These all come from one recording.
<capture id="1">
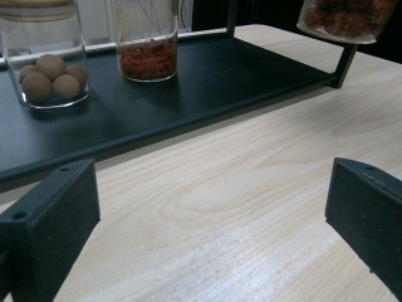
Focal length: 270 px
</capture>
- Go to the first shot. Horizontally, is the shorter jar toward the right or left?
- right
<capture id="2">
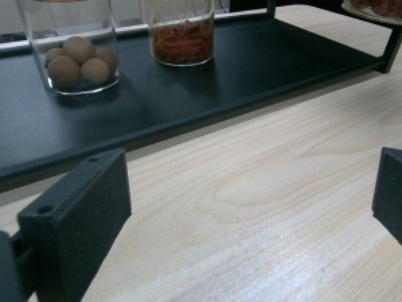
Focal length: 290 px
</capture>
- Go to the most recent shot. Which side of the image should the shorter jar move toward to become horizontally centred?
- left
